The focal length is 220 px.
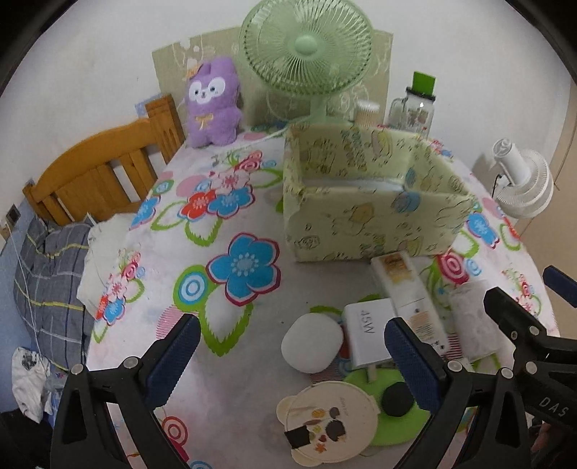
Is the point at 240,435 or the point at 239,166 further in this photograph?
the point at 239,166

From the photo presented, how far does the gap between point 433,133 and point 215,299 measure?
0.743 metres

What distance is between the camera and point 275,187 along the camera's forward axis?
0.330 m

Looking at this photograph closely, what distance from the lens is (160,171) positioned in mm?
578

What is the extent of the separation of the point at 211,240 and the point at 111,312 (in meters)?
0.171

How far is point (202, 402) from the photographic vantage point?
15.6 centimetres

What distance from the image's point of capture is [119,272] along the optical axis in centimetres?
24.4

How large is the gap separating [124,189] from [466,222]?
94.8 centimetres

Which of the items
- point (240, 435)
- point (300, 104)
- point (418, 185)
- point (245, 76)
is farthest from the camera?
point (300, 104)

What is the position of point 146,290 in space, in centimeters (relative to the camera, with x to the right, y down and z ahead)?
(-17.9, 4.7, 22.9)

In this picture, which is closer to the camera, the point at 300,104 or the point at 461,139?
the point at 300,104

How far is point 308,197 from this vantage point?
0.161 metres

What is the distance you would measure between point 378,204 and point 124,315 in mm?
302

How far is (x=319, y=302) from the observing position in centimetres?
21.5

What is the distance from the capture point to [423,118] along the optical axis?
35.9cm

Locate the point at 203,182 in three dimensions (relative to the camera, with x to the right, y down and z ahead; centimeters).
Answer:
(-15.5, -12.3, 35.6)

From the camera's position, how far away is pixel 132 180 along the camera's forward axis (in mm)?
562

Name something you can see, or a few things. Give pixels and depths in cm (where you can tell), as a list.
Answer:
- long white remote-like case (407, 295): 19.1 cm
- round cream tin (328, 422): 13.3 cm
- green fan (307, 54)
- open pale-green cartoon-print box (364, 201): 16.3 cm
- black key fob (396, 399): 13.8 cm
